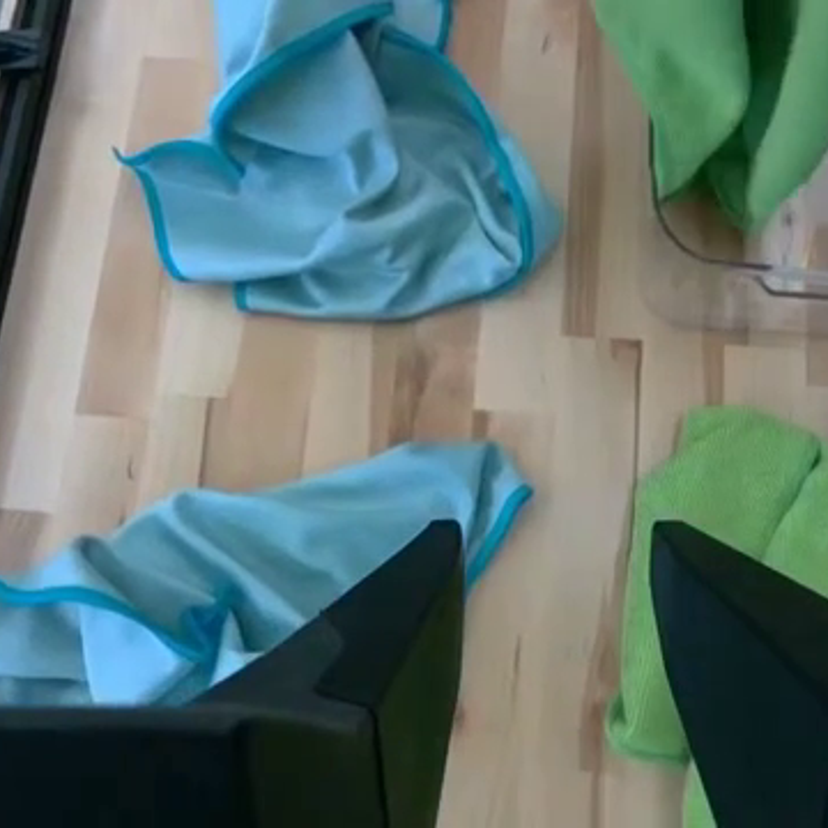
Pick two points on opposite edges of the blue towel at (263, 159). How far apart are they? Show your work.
Physical size ≈ 22.1 cm
Edges: (123, 159), (523, 159)
Apparent size = 523 − 123 = 400 px
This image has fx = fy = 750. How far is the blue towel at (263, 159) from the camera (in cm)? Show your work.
Distance from the camera = focal length × physical size ÷ apparent size = 750 × 22.1 ÷ 400 = 41.4 cm
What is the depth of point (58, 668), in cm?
35.3
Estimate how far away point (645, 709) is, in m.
0.329
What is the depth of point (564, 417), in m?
0.396
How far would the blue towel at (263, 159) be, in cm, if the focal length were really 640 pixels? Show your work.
Distance from the camera = focal length × physical size ÷ apparent size = 640 × 22.1 ÷ 400 = 35.4 cm
